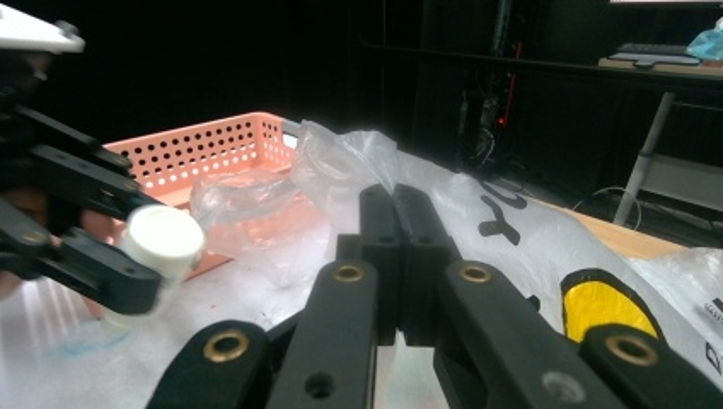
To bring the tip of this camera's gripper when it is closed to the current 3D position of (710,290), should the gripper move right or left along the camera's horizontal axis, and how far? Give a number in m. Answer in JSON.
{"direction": "right", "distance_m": 0.254}

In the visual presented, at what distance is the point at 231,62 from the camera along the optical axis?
1.211 metres

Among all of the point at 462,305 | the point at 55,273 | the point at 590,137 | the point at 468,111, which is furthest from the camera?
the point at 468,111

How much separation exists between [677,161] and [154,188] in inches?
64.29

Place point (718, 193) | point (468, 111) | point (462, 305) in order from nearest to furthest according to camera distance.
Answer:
point (462, 305) → point (718, 193) → point (468, 111)

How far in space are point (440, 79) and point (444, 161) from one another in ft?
1.300

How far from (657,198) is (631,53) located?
0.638 meters

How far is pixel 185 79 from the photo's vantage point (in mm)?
1106

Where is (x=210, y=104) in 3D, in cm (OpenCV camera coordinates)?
(-48.7, -32.2, 119.8)

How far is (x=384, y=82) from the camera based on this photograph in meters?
1.514

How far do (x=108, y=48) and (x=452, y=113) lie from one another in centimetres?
133.1

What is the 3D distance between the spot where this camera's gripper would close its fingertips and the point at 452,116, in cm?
172.7

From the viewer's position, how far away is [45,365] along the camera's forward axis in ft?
0.873

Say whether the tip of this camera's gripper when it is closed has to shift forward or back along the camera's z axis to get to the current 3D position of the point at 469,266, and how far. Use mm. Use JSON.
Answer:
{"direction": "back", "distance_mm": 38}

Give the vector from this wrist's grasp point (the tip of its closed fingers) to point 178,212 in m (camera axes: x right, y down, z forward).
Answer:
(-0.094, -0.003, 0.061)

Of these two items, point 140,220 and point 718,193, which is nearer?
point 140,220

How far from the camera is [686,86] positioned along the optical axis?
31.32 inches

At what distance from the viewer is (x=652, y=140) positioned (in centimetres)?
131.9

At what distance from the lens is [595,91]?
1520 millimetres

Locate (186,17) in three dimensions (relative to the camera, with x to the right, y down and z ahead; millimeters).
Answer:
(-500, -536, 1058)

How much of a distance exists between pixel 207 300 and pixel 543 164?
1.835 meters

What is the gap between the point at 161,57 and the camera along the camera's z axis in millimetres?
1035

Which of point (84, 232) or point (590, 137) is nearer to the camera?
point (84, 232)

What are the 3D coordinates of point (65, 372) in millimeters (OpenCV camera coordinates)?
(-209, 119, 261)

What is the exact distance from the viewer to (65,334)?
0.291m

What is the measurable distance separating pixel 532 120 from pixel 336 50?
1041 millimetres
